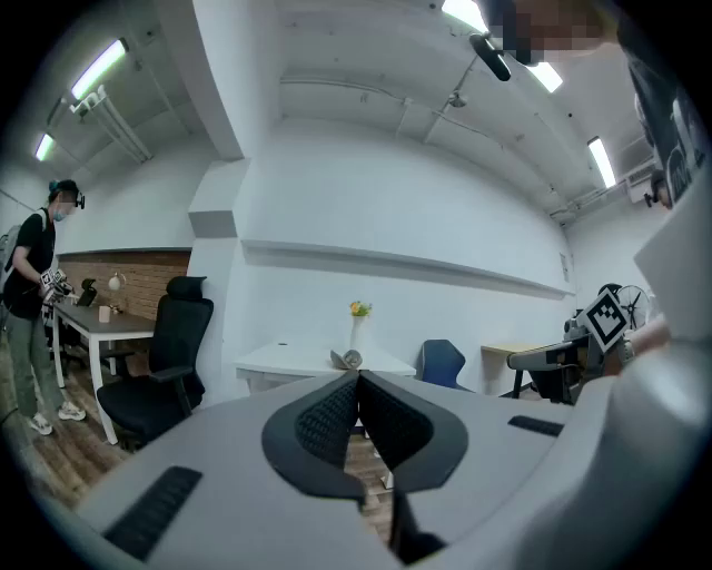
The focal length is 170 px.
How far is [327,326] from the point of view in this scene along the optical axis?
4.152ft

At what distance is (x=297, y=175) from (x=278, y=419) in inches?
66.15

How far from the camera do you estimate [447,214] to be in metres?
1.478

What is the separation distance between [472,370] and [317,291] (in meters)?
1.703

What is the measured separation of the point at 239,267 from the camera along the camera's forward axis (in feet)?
3.731

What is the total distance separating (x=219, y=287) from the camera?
0.998 m

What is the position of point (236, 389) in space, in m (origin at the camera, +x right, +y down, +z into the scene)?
(-0.920, 0.798, 1.006)

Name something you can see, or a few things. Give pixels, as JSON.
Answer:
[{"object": "person", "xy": [32, 306]}]

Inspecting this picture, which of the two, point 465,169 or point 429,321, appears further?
point 465,169

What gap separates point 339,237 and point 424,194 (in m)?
0.989

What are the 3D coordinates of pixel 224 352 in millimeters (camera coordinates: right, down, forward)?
(-908, 461, 935)

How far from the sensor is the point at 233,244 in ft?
3.509

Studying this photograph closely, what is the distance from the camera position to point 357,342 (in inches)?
37.78

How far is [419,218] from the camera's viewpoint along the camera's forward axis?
140.3cm

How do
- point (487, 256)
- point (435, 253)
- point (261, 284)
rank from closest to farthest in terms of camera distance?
point (261, 284) < point (435, 253) < point (487, 256)

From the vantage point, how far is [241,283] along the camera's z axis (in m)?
1.173

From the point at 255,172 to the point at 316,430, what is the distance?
1.708 m

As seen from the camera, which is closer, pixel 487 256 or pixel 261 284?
pixel 261 284
